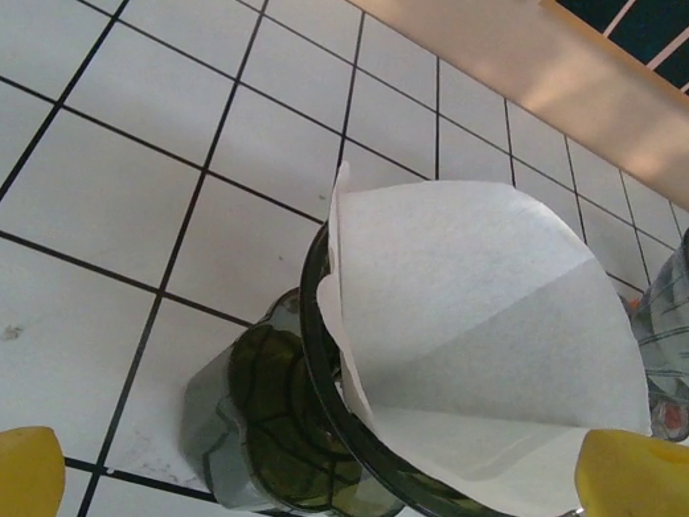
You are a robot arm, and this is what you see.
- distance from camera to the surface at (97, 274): 0.28 metres
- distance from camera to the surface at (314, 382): 0.13 metres
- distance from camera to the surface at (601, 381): 0.16 metres
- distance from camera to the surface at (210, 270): 0.32 metres
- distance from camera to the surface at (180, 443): 0.27 metres
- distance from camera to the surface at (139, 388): 0.27 metres
